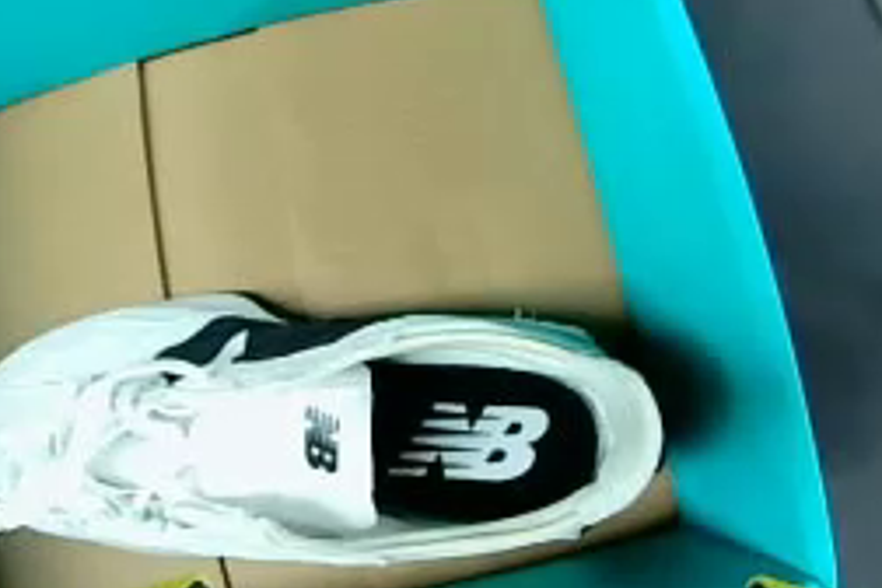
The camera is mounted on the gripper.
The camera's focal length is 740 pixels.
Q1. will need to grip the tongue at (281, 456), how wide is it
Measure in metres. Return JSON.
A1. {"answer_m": 0.044}

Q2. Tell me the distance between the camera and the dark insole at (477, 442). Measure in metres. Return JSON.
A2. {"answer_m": 0.279}

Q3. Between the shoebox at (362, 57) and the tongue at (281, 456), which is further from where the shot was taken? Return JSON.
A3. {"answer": "shoebox"}

